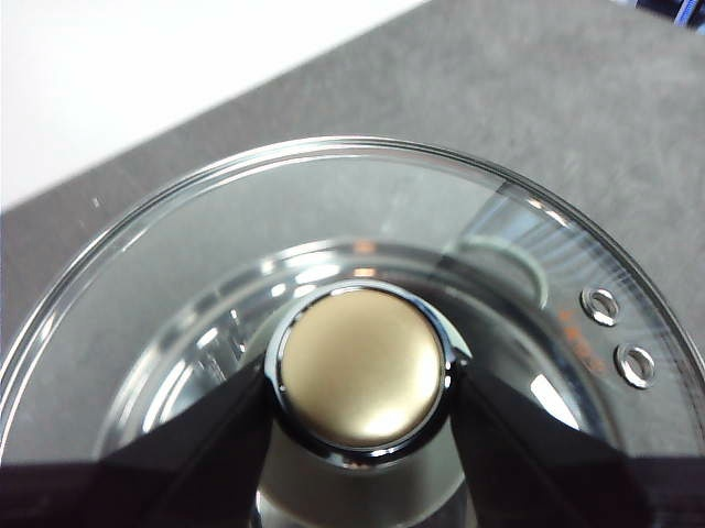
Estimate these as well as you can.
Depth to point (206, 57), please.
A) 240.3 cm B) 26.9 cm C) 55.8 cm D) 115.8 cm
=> C) 55.8 cm
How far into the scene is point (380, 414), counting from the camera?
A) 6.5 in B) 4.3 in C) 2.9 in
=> B) 4.3 in
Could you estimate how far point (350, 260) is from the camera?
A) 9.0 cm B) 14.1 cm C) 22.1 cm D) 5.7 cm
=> C) 22.1 cm
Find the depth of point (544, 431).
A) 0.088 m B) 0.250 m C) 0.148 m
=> A) 0.088 m
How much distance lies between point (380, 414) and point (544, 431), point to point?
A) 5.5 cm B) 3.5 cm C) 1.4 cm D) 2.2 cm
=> B) 3.5 cm
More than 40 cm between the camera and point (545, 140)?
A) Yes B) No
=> A) Yes
